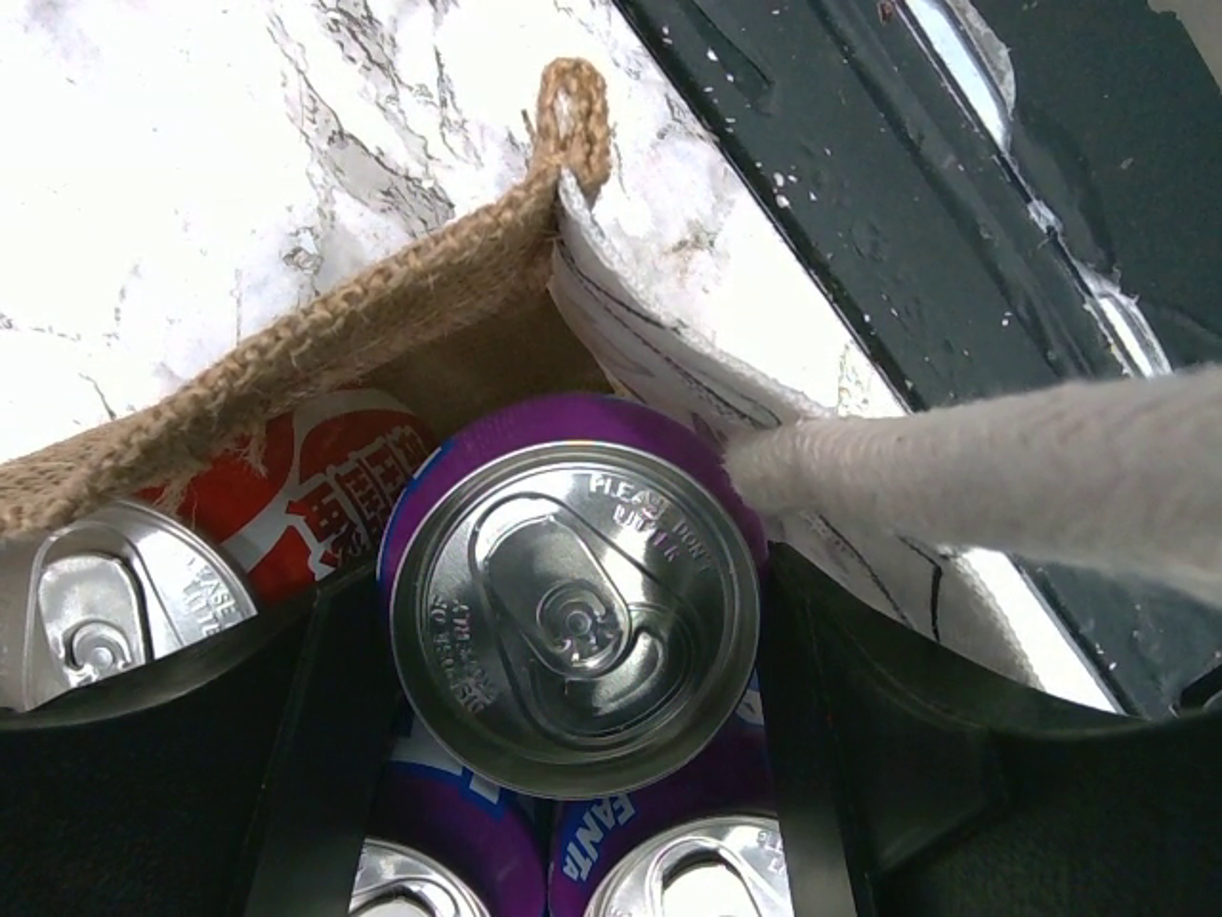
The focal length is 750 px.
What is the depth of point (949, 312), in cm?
23.0
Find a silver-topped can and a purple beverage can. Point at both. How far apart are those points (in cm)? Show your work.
Silver-topped can: at (575, 545), depth ≈ 10.8 cm
Purple beverage can: at (451, 845), depth ≈ 12.2 cm
Offset across the image ≈ 5.5 cm
Depth offset = 12.2 - 10.8 = 1.4 cm
Distance = sqrt(offset across the image^2 + depth offset^2) = sqrt(5.5^2 + 1.4^2) = 5.7 cm
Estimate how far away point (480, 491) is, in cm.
10.7
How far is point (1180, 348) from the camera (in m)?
0.232
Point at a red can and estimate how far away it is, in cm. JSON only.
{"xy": [291, 516], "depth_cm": 13.0}
